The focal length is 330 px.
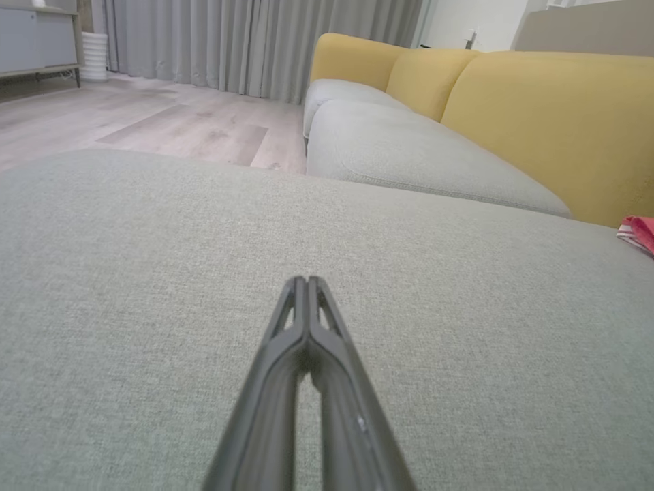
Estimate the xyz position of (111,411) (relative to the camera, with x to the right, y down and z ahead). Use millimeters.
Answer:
(-101, 78, 144)

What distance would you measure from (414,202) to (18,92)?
2722mm

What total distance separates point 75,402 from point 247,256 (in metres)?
0.141

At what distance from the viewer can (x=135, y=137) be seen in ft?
5.303

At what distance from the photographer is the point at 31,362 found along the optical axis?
15.2cm

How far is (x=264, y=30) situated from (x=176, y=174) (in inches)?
135.73

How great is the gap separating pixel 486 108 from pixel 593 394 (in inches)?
50.26

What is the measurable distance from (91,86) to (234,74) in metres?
1.347

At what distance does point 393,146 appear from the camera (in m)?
0.793

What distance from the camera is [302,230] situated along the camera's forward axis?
0.303 m

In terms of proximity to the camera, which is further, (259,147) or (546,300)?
(259,147)

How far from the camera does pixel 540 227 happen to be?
443mm

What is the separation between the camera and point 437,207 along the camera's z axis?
16.76 inches

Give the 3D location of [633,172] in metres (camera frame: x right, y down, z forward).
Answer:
(0.621, -0.149, 0.695)

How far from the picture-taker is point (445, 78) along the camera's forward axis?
1.648 meters

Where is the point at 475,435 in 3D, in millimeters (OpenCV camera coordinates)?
(80, 101, 176)

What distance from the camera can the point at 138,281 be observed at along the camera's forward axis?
0.210 metres

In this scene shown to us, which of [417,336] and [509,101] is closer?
[417,336]

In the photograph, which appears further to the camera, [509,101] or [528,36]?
[528,36]

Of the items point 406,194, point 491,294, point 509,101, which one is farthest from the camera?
point 509,101

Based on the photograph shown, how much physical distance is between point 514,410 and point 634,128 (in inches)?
31.54

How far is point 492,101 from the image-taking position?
1.232 m

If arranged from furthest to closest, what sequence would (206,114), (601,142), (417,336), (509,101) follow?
1. (206,114)
2. (509,101)
3. (601,142)
4. (417,336)
